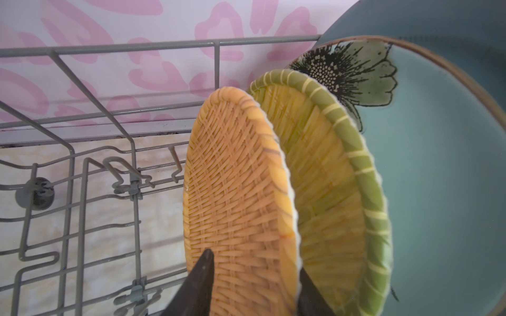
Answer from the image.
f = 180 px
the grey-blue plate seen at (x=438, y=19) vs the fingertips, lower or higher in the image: higher
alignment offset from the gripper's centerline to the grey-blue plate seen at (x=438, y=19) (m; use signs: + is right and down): (+0.099, -0.106)
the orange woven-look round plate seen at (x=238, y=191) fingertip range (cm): 4.3
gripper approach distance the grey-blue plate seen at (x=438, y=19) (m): 0.047
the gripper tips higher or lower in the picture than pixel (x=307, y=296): higher
